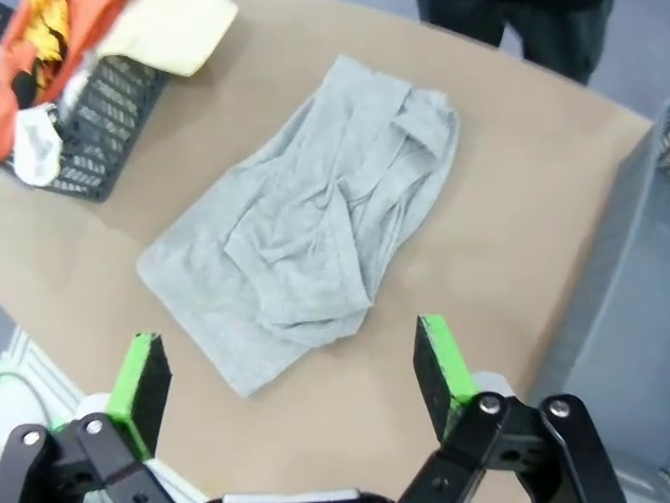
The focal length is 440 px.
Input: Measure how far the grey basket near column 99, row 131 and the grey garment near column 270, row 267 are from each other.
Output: 10.5 inches
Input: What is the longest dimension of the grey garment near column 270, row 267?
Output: 13.9 inches
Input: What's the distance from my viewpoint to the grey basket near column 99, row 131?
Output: 19.0 inches
